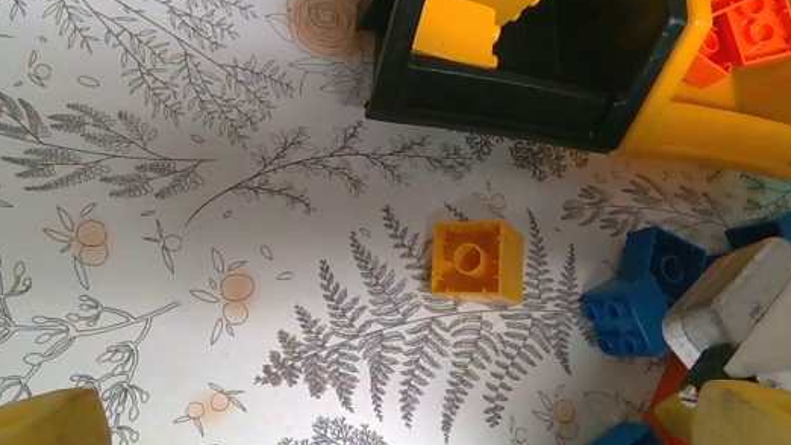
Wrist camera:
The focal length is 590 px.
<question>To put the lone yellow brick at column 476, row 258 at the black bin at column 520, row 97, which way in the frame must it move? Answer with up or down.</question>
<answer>up</answer>
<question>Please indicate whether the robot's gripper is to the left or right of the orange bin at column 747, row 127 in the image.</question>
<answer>left</answer>
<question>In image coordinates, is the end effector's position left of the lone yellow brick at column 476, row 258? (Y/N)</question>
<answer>Y</answer>
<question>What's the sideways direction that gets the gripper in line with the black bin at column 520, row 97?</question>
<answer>right</answer>
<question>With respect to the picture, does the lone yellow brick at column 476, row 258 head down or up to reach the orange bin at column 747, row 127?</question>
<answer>up</answer>
